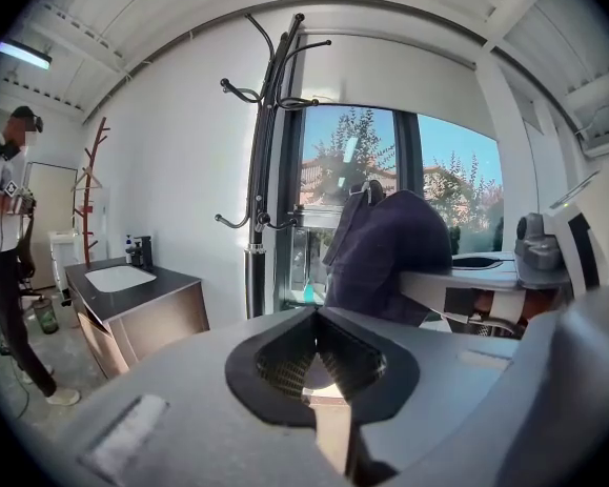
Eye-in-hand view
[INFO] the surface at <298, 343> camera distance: 89 millimetres.
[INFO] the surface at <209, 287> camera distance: 687 millimetres.
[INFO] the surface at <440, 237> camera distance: 111 millimetres.
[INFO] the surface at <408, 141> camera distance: 715 millimetres.
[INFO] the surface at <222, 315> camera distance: 700 millimetres.
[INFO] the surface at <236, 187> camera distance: 616 millimetres.
